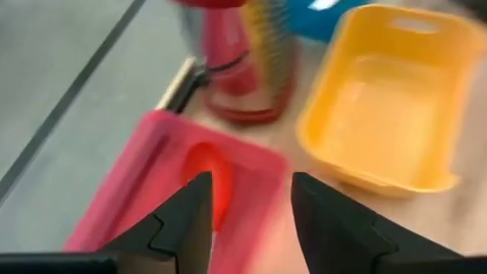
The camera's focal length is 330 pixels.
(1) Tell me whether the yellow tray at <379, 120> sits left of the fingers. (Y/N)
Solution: N.
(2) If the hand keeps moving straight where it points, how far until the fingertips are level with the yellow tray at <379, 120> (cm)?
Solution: Estimated 28.2 cm.
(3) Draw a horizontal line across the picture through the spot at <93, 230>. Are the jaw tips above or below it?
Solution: The jaw tips appear above the spot at <93, 230> in the picture.
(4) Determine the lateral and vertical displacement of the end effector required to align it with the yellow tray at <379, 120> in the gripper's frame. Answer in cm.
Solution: It's 17.8 cm right and 7.1 cm down in the gripper's frame.
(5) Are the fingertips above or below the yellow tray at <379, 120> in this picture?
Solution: In the picture, the fingertips are below the yellow tray at <379, 120>.
